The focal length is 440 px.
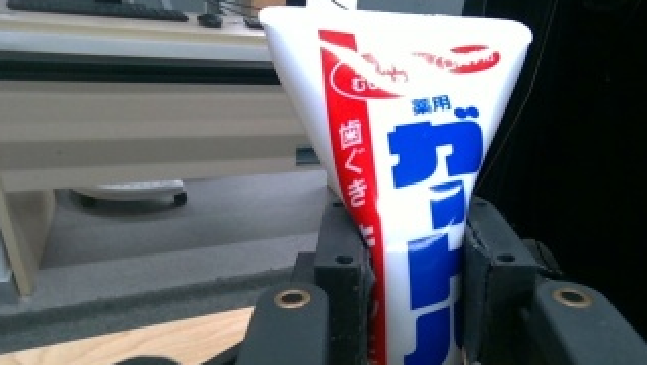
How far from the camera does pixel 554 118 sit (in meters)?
1.346

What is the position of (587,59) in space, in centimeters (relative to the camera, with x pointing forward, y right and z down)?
(124.6, 77.5, -36.1)

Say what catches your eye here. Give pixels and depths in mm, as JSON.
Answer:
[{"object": "keyboard", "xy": [82, 3], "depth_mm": 1431}, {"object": "desk", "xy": [134, 114], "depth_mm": 1248}]

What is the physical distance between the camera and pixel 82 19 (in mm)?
1214

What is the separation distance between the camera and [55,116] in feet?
3.874

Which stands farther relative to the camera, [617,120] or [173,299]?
[173,299]

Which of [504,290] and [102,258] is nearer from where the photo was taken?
[504,290]

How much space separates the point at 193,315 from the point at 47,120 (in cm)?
63.7

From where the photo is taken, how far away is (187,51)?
1200 millimetres

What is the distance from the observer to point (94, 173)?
4.182 ft

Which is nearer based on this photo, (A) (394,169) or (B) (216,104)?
(A) (394,169)

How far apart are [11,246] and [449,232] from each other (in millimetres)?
1459

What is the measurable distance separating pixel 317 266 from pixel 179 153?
1337 millimetres

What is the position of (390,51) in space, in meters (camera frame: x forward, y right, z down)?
(0.085, 0.013, -0.025)

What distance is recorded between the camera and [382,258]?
8.4 centimetres

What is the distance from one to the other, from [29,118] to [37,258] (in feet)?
1.661

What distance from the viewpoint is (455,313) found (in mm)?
87

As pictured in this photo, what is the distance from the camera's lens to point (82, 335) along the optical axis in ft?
3.886
